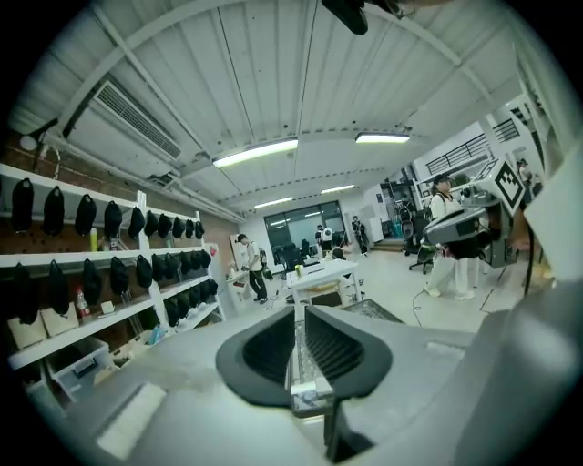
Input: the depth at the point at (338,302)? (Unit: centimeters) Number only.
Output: 140.9
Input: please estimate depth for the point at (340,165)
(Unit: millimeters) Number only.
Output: 3271
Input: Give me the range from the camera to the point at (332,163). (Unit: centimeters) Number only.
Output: 312.6
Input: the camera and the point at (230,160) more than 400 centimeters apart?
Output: No.
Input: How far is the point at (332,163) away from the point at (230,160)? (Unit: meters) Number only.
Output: 2.474
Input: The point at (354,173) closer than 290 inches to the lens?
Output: Yes.
